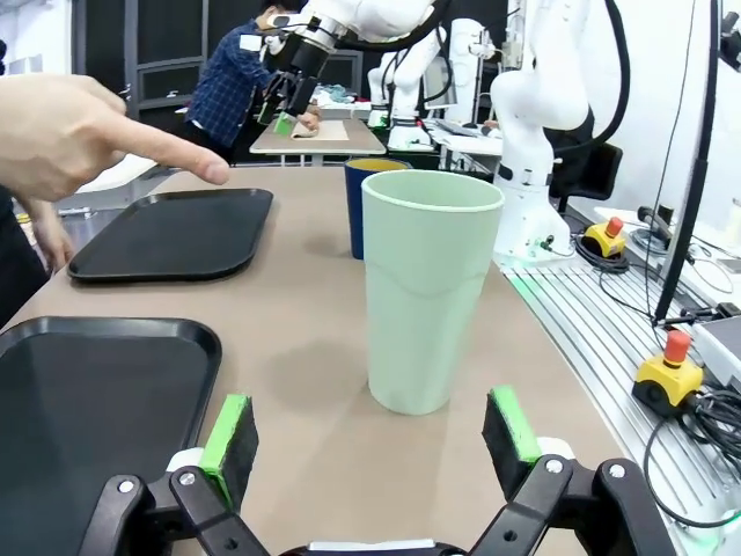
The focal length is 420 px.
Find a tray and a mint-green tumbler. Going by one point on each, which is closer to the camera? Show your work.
Tray: at (183, 236), depth ~ 54.4 cm
Mint-green tumbler: at (431, 222), depth ~ 21.6 cm
Comparison: 21.6 < 54.4
Closer to the camera: mint-green tumbler
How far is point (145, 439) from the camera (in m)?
0.25
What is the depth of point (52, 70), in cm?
322.2
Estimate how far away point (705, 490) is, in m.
0.34
